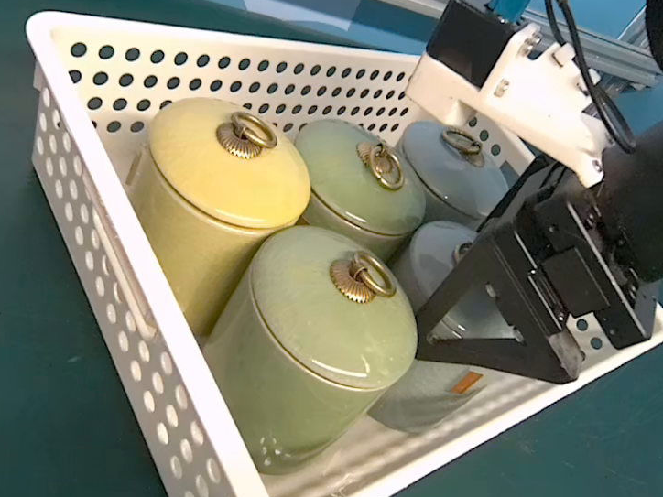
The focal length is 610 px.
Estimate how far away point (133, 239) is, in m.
0.224
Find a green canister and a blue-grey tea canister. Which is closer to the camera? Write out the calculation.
Green canister: at (307, 345), depth ≈ 23.2 cm
Blue-grey tea canister: at (426, 405), depth ≈ 31.5 cm
Depths: 23.2 < 31.5
Closer to the camera: green canister
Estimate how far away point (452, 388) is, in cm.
30.7
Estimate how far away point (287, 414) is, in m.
0.251
